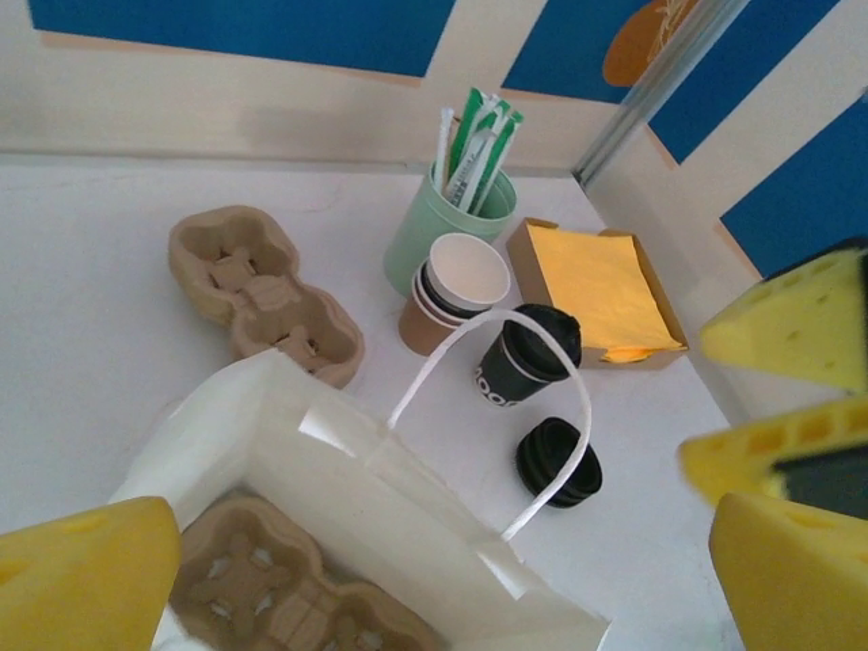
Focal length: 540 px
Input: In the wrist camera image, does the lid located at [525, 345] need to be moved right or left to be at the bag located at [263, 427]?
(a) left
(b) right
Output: (a)
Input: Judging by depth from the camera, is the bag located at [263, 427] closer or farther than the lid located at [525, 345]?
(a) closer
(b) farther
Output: (a)
